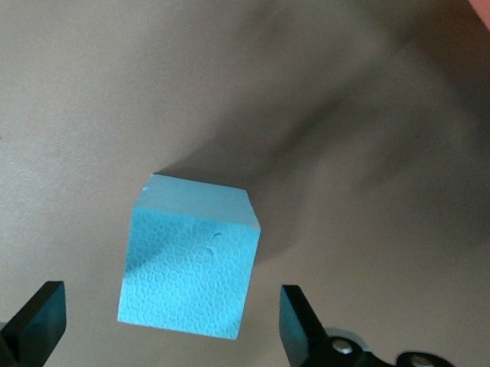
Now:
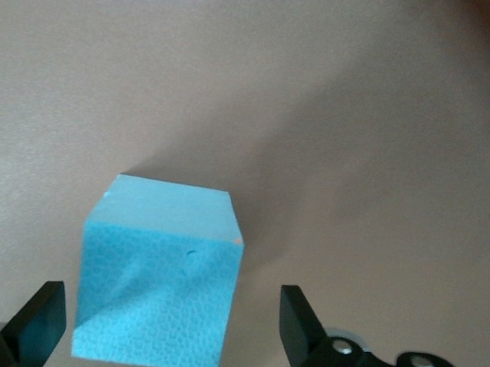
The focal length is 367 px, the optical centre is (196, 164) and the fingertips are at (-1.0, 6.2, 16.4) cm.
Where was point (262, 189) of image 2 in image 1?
[274, 188]
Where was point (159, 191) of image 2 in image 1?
[188, 187]
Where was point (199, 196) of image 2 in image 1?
[221, 192]
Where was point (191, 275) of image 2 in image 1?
[217, 253]
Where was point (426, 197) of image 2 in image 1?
[418, 197]
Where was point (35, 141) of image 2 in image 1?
[82, 145]
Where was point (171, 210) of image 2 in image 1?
[199, 201]
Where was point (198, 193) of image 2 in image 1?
[220, 190]
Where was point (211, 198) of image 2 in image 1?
[231, 193]
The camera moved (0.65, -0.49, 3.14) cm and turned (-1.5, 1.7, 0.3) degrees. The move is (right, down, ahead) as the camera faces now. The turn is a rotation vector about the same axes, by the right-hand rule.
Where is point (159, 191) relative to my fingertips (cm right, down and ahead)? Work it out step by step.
Match in image 1: (188, 187)
Lens distortion: small
Without the rotation = (188, 187) rotated by (1.5, -1.7, -0.3) degrees = (177, 177)
Disparity in x = 177 − 159 = 18 px
Pixels from centre = 177 − 196 = -19 px
Depth = (focal length × move right − pixels from centre × move ahead) ÷ disparity = (367 × 0.65 − (-19) × 3.14) ÷ 18 = (238.55 − (-59.66)) ÷ 18 = 298.21 ÷ 18 = 16.6 cm
Right of the camera = (x − centre x) × depth ÷ focal length = (159 − 196) × 16.6 ÷ 367 = -1.7 cm
Down from the camera = (y − centre y) × depth ÷ focal length = (191 − 164) × 16.6 ÷ 367 = 1.2 cm
Offset = (right, down, depth) − fingertips = (-1.7, 1.2, 16.6) − (-1.0, 6.2, 16.4) = (-0.7, -5.0, 0.2) cm
Would closing now pinch that exact spot? no
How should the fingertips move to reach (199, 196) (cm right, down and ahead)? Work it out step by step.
Match in image 1: (221, 192)
Lens distortion: small
Without the rotation = (221, 192) rotated by (1.5, -1.7, -0.3) degrees = (210, 182)
Disparity in y = 182 − 196 = -14 px
Pixels from centre = 182 − 164 = 18 px
Depth = (focal length × move down − pixels from centre × move ahead) ÷ disparity = (367 × (-0.49) − 18 × 3.14) ÷ (-14) = (-179.83 − 56.52) ÷ (-14) = -236.35 ÷ (-14) = 16.9 cm
Right of the camera = (x − centre x) × depth ÷ focal length = (199 − 196) × 16.9 ÷ 367 = 0.1 cm
Down from the camera = (y − centre y) × depth ÷ focal length = (196 − 164) × 16.9 ÷ 367 = 1.5 cm
Offset = (right, down, depth) − fingertips = (0.1, 1.5, 16.9) − (-1.0, 6.2, 16.4) = (1.1, -4.7, 0.5) cm
Would closing now pinch that exact spot? no
